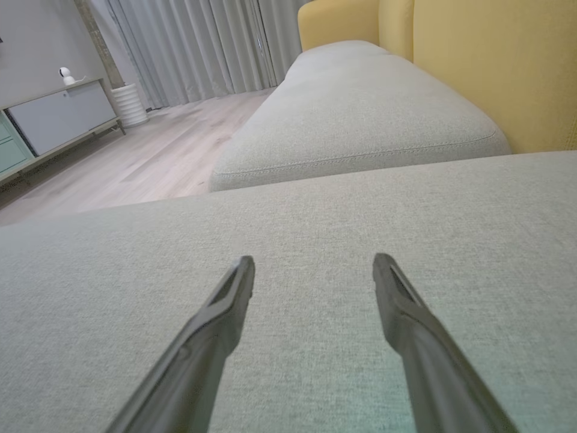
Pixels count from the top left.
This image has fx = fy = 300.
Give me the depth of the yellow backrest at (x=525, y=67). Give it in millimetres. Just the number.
476
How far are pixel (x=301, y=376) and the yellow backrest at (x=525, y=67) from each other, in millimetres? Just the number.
610
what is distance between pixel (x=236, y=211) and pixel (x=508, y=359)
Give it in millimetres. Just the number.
256
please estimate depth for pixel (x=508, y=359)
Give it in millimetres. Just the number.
128
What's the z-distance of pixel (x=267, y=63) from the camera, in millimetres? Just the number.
3414
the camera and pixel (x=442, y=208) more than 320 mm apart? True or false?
False
